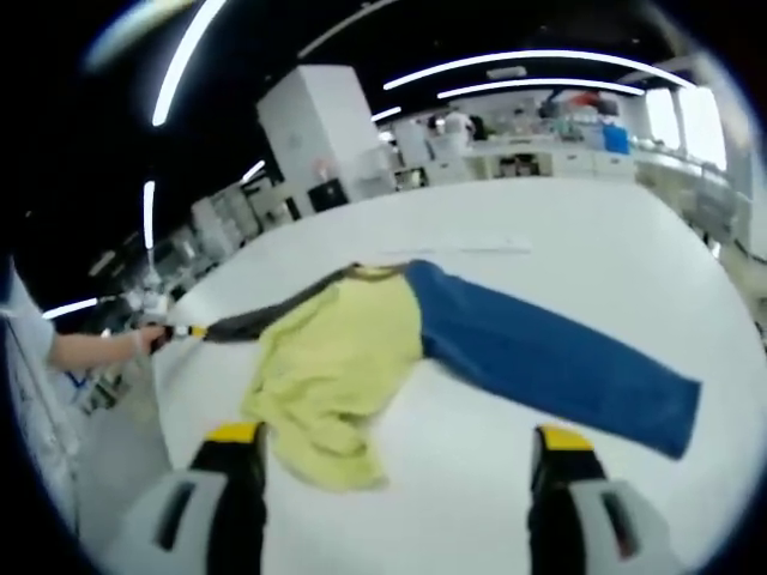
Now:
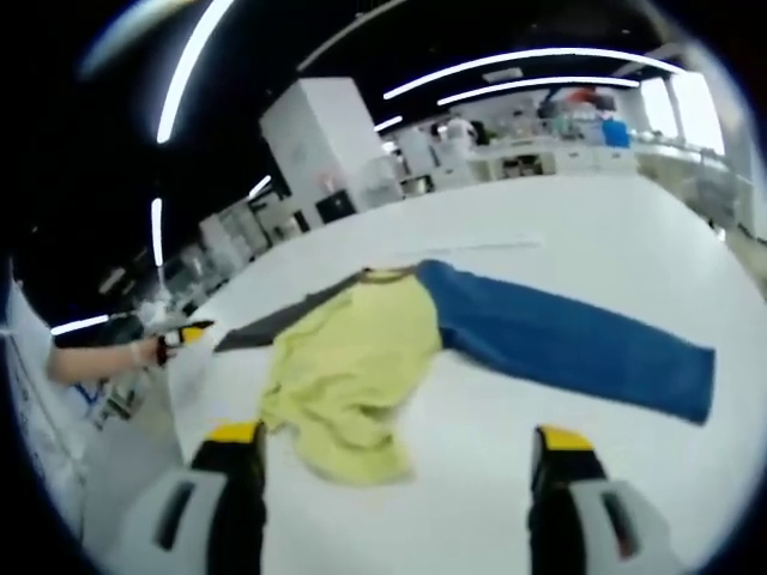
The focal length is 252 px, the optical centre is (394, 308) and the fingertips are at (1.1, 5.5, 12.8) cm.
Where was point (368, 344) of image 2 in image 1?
[351, 346]
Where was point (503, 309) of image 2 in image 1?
[488, 319]
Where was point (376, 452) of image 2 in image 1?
[352, 458]
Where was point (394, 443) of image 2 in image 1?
[369, 450]
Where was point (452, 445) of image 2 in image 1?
[426, 456]
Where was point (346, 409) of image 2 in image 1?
[326, 413]
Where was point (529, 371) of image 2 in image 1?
[508, 389]
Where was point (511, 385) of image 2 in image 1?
[489, 401]
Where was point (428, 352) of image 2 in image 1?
[409, 360]
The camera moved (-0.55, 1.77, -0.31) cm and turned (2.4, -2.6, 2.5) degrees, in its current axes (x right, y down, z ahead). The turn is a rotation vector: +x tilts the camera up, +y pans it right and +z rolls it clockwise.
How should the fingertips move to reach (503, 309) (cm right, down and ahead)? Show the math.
Match in image 1: (488, 319)
Lens distortion: small
Corrected for the turn = (488, 319) rotated by (-2.4, 2.6, -2.5) degrees = (502, 325)
Disparity in y = 325 - 309 = 16 px
Pixels from centre = 325 - 308 = 17 px
Depth = (focal length * move down - pixels from centre * move ahead) / disparity = (252 * 1.77 - 17 * (-0.31)) / 16 = (446.04 - (-5.27)) / 16 = 451.31 / 16 = 28.2 cm
Right of the camera ≈ 13.2 cm
Down from the camera ≈ 0.2 cm
Offset = (right, down, depth) - fingertips = (13.2, 0.2, 28.2) - (1.1, 5.5, 12.8) = (12.1, -5.3, 15.4) cm
Between the fingers? no
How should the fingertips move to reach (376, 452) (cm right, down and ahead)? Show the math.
Match in image 1: (352, 458)
Lens distortion: too large to triangulate
Depth ≈ 18.5 cm
Right of the camera ≈ -1.4 cm
Down from the camera ≈ 12.0 cm
Offset = (right, down, depth) - fingertips = (-1.4, 12.0, 18.5) - (1.1, 5.5, 12.8) = (-2.5, 6.5, 5.7) cm
Between the fingers? no
